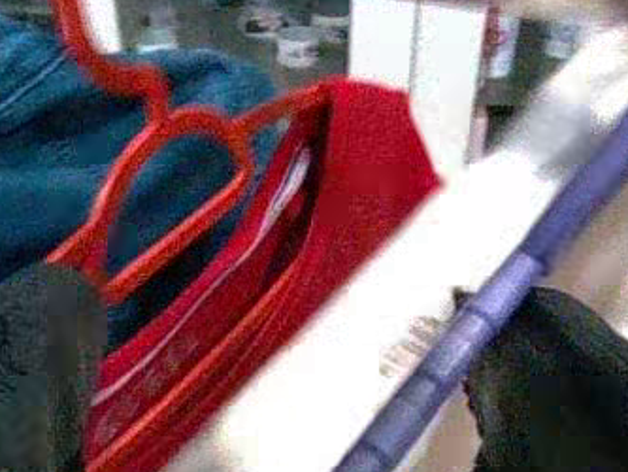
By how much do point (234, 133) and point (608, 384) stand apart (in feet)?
0.595

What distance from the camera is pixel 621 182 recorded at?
0.099 m

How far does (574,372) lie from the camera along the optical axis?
0.081m

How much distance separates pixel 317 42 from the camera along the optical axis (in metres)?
0.857

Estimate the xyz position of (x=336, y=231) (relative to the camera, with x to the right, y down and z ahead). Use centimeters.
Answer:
(0.7, -0.2, 25.9)

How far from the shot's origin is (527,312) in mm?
91

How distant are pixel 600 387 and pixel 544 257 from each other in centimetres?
2.3

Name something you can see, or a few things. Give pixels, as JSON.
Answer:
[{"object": "purple hanger", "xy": [513, 291]}]

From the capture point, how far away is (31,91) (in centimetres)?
22.1

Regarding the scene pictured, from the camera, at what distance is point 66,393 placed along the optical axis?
0.079 m

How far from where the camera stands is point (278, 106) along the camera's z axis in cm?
24.9

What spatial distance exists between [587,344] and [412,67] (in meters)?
0.766

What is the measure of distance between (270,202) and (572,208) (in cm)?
15.5

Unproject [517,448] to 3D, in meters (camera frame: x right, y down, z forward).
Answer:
(0.023, 0.024, 0.088)

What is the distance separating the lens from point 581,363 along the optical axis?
0.262 ft
